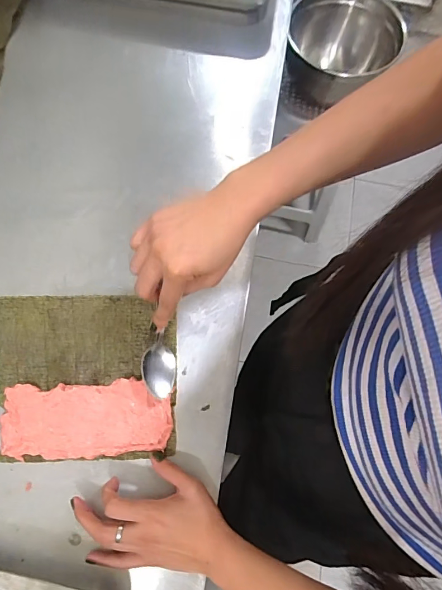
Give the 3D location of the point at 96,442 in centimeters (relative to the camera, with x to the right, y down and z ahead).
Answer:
(-13.6, 16.1, 38.9)

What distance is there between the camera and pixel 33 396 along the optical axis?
1.300 feet

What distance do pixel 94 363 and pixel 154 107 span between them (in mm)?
378

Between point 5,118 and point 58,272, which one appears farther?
point 5,118

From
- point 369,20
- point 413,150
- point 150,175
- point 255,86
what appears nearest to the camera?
point 413,150

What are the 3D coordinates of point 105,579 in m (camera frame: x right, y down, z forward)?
(-0.118, 0.288, 0.344)

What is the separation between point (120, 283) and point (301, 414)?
0.266 metres

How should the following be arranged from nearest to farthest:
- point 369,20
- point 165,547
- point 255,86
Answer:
point 165,547, point 255,86, point 369,20

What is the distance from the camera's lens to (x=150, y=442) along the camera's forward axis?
15.69 inches

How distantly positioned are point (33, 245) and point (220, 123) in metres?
0.309

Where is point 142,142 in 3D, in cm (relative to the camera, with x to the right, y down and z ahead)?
(-11.7, -20.1, 57.4)

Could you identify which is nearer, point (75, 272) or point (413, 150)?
point (413, 150)

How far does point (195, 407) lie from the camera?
1.410ft

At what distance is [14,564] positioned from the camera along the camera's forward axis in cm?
32.8

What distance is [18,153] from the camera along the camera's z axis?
0.542 m

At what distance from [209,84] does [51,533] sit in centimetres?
62.2

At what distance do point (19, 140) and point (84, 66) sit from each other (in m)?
0.151

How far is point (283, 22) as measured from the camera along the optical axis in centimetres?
69.3

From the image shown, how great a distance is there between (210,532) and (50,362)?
253 mm

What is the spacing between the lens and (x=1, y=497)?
14.04 inches

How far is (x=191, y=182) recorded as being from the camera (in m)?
0.560

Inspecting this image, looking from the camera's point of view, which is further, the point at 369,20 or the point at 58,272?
the point at 369,20

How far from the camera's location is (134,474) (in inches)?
15.28
